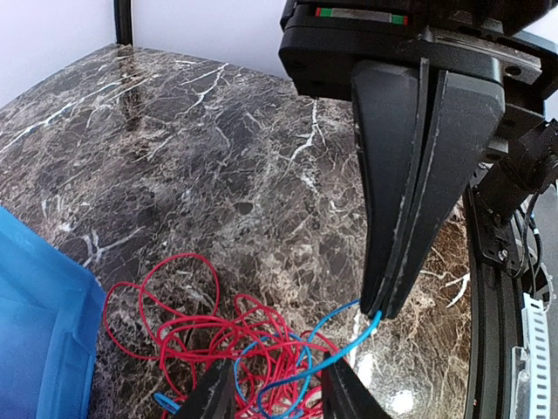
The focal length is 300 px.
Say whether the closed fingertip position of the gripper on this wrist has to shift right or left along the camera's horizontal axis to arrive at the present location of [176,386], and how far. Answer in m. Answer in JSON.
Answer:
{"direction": "left", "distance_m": 0.065}

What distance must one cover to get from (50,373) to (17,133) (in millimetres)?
359

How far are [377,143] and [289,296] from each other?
0.169 metres

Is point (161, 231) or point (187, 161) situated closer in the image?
point (161, 231)

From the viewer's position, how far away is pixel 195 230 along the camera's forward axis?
0.248 metres

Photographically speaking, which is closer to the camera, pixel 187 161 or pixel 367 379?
pixel 367 379

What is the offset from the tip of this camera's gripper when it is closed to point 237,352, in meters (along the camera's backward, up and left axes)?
(-0.095, -0.042, 0.026)

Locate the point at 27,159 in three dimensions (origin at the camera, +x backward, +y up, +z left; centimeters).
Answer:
(-27.1, 6.1, 29.3)

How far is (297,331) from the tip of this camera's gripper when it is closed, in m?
0.119

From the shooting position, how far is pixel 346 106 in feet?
1.422

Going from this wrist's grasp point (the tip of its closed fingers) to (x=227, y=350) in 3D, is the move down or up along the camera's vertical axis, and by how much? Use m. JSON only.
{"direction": "down", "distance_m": 0.041}

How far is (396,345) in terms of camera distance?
20.5cm

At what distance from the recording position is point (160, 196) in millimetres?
266

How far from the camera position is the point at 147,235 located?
0.780ft

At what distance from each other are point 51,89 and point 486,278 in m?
0.665

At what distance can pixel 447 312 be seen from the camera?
0.228 m

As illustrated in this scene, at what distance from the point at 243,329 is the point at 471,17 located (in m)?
0.209

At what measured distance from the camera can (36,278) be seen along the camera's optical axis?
0.136 meters

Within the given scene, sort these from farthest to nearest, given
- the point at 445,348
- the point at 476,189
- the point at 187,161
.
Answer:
1. the point at 476,189
2. the point at 187,161
3. the point at 445,348

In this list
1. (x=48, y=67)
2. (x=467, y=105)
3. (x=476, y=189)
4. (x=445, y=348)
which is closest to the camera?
(x=467, y=105)

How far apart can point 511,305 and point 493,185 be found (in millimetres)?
145

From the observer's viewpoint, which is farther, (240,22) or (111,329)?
(240,22)

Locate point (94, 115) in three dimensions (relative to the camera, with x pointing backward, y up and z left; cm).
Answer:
(-33.8, 12.7, 23.7)

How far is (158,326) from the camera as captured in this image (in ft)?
0.626

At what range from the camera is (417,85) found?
7.0 centimetres

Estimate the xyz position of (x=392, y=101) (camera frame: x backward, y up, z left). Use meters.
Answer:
(-0.073, 0.030, -0.033)

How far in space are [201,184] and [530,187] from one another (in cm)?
35.5
